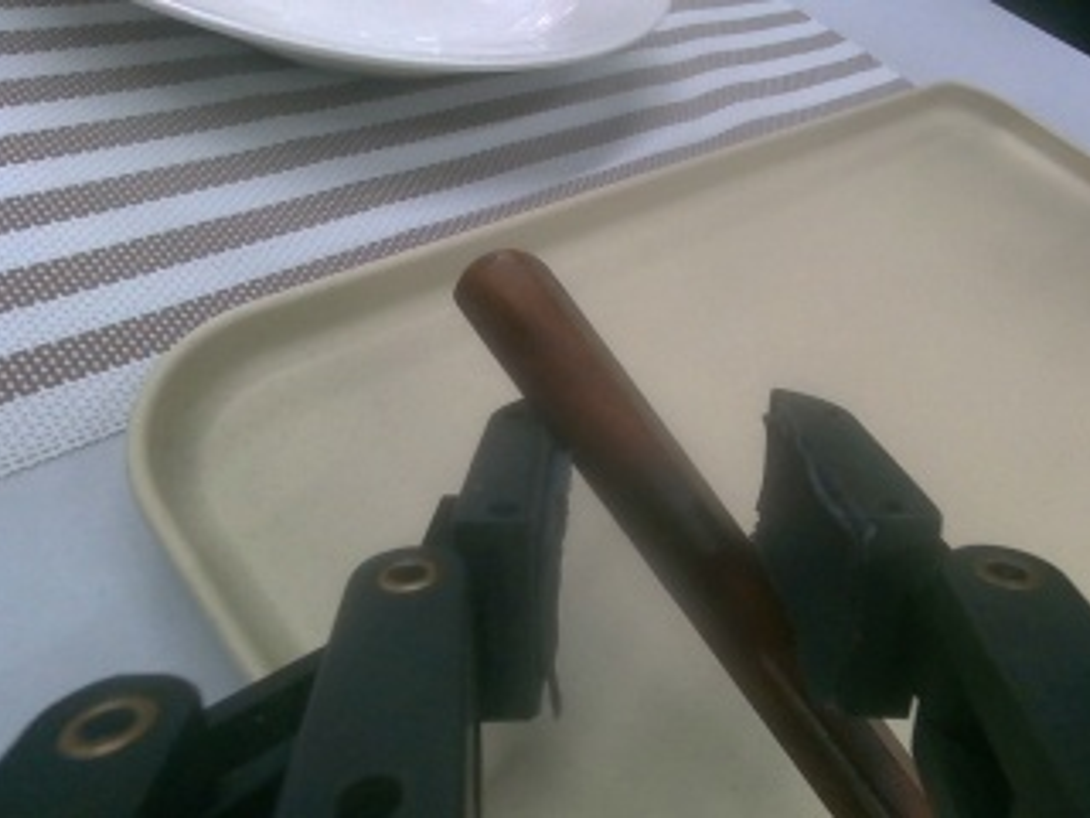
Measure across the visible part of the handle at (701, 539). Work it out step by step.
Physical size ≈ 1.2 cm
Endpoints: (654, 575), (731, 518)
Size in the image = √((731 − 654)² + (575 − 518)²) = 96 px
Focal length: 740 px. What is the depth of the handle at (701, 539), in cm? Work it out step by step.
Distance from the camera = focal length × physical size ÷ size in the image = 740 × 1.2 ÷ 96 = 9.2 cm
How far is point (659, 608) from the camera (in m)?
0.141
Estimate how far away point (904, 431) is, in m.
0.192
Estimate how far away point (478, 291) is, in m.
0.087
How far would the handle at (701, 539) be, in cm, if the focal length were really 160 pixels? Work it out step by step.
Distance from the camera = focal length × physical size ÷ size in the image = 160 × 1.2 ÷ 96 = 2.0 cm
